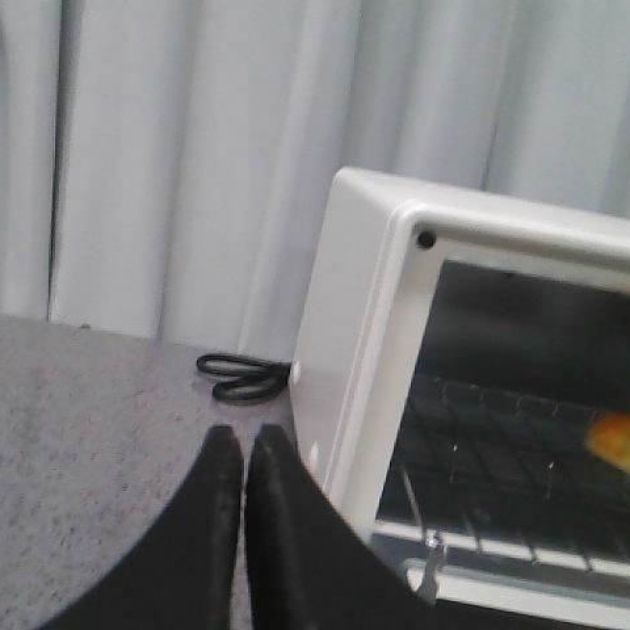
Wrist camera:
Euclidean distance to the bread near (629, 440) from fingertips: 31.1 centimetres.
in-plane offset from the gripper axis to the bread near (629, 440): 20.5 centimetres right / 12.5 centimetres down.
